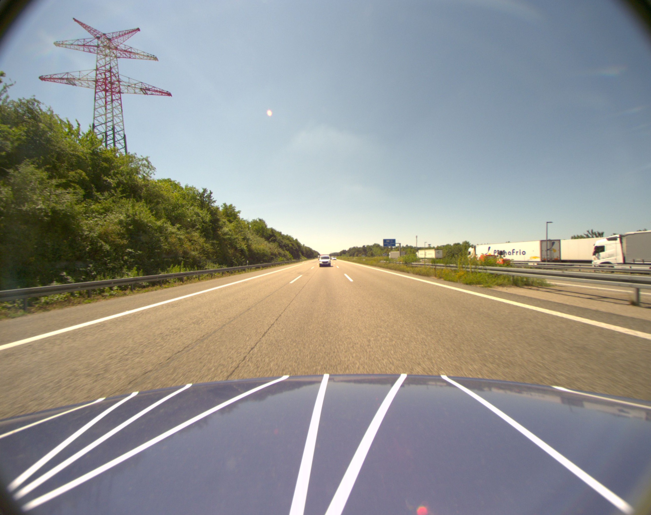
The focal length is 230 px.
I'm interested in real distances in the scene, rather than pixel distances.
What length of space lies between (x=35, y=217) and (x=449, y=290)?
60.7 ft

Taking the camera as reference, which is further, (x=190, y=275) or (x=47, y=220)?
(x=190, y=275)

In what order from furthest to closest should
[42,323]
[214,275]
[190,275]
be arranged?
1. [214,275]
2. [190,275]
3. [42,323]

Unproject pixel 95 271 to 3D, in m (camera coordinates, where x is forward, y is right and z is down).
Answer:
(12.05, -12.20, 0.60)

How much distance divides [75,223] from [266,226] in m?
56.9

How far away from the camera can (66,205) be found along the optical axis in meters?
11.6

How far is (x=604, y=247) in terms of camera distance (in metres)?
24.1

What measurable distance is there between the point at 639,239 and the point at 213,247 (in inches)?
1657

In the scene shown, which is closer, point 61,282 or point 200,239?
point 61,282

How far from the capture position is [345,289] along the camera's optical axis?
1134 centimetres

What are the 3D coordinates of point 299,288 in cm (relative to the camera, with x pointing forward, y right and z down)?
(1229, -146, 152)

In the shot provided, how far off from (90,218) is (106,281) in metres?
5.61

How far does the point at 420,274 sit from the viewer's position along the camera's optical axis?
1613 centimetres

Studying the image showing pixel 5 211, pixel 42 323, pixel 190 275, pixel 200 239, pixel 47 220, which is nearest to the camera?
pixel 42 323

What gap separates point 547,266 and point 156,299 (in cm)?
3809

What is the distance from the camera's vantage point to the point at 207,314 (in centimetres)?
712

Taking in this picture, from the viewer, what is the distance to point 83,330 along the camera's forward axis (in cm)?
596

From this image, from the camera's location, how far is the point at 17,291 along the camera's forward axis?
8.66 metres

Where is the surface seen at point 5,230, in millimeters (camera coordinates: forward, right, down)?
(9342, -13110, -1183)

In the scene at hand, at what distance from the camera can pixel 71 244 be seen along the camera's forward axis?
11.6 metres

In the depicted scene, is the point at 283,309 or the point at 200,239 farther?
the point at 200,239

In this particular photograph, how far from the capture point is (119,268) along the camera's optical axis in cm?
1338

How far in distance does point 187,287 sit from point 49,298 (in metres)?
6.18
